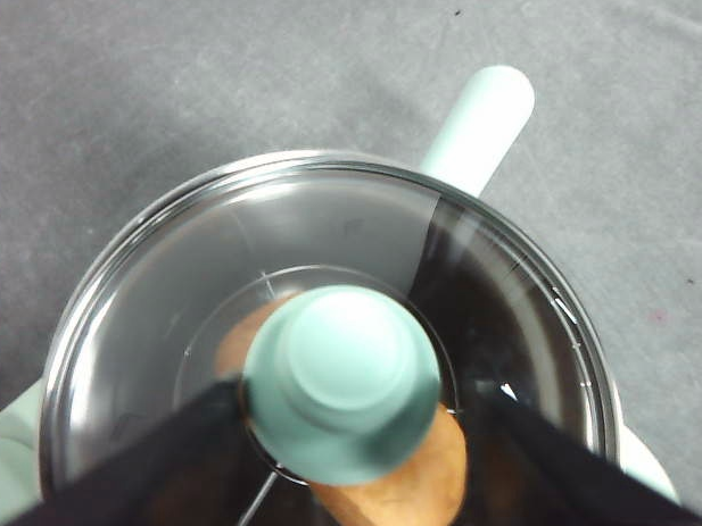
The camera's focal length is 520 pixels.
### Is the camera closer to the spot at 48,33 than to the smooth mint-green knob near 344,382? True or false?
False

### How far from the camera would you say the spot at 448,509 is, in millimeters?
149 mm

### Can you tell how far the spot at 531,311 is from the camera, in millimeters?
171 mm

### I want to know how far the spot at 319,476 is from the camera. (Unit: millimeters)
111 mm

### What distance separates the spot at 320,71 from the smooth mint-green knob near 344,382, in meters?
0.30 m

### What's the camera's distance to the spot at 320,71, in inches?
14 in

